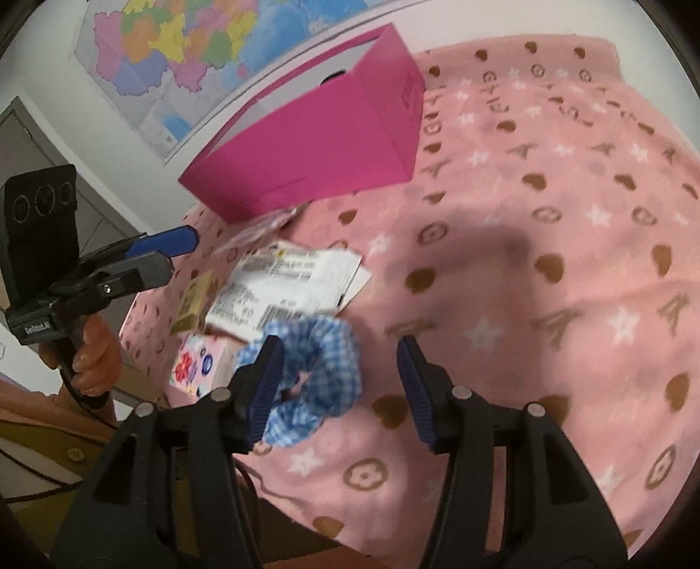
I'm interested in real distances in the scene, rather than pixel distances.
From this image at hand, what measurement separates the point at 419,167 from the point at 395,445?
213 mm

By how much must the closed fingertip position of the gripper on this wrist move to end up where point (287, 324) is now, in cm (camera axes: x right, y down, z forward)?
(-2.9, -1.1, 1.0)

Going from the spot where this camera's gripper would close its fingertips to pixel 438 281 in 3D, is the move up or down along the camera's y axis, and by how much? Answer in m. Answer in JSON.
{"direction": "up", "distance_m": 0.033}

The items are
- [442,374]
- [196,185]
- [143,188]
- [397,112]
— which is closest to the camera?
[442,374]

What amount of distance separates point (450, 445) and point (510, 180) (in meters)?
0.174

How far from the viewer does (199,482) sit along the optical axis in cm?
4.2

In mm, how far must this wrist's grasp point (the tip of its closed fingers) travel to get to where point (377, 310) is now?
40

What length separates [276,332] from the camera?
0.136 metres

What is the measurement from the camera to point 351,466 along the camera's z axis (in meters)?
0.111

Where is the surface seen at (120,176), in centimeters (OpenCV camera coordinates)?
(-101.2, -45.6, 87.2)

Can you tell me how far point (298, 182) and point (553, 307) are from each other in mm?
239

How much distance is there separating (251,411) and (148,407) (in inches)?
1.42

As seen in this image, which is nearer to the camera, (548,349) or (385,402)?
(548,349)

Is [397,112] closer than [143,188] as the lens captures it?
Yes

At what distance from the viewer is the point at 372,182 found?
0.757ft

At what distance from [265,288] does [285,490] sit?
140 mm

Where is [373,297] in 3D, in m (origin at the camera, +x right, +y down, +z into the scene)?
(0.021, 0.014, 0.166)

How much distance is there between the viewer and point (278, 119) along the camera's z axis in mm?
190

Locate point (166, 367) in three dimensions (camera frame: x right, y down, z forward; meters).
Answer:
(-0.202, 0.107, 0.254)

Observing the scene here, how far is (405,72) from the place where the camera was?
23.5cm

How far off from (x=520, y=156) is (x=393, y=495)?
23.7 centimetres

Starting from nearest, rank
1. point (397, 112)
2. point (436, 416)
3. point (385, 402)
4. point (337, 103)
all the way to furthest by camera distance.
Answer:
1. point (436, 416)
2. point (385, 402)
3. point (337, 103)
4. point (397, 112)

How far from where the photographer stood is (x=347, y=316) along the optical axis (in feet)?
0.551

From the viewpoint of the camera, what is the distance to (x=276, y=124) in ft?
0.640

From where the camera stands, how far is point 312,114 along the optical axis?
0.588 feet

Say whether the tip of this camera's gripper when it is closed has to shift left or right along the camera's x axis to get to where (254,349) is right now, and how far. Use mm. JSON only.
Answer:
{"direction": "left", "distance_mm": 50}
